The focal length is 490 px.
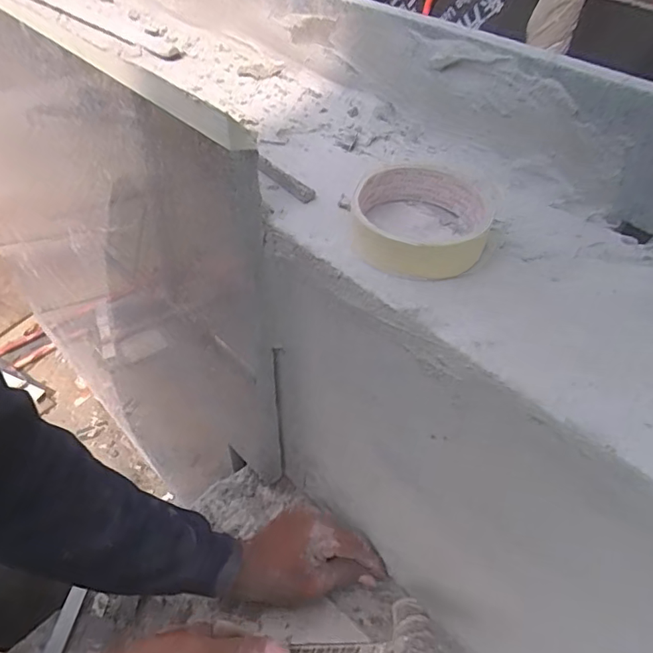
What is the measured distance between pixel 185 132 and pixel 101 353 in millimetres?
1404

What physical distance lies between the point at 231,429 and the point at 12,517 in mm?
1116

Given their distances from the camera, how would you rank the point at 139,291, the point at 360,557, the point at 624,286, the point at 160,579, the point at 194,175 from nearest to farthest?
the point at 624,286 → the point at 194,175 → the point at 160,579 → the point at 360,557 → the point at 139,291

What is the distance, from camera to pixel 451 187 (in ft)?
1.033

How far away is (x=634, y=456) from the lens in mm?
207

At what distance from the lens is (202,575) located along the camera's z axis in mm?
413

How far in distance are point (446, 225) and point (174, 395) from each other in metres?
1.334

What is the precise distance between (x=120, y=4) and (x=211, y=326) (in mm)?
1074

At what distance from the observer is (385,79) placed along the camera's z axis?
40.1 cm

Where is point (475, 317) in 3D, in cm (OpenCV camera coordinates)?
(7.7, -0.5, 25.3)

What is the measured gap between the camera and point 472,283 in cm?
27.4

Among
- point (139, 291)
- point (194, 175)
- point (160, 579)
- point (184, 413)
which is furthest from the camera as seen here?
point (139, 291)

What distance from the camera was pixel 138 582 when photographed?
0.395 metres

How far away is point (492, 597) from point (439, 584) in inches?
2.72

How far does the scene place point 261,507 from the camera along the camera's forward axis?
21.46 inches

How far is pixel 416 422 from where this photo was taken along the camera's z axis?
12.14 inches

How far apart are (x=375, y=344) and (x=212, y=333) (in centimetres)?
135.9

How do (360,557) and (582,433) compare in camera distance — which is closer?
(582,433)

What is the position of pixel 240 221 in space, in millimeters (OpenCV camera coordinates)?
(-54, -67, 311)

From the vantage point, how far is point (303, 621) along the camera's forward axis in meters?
0.457

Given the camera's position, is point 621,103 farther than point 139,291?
No

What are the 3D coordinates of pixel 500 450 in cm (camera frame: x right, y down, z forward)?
(9.2, 6.5, 26.0)

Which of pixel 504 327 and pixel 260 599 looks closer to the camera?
pixel 504 327
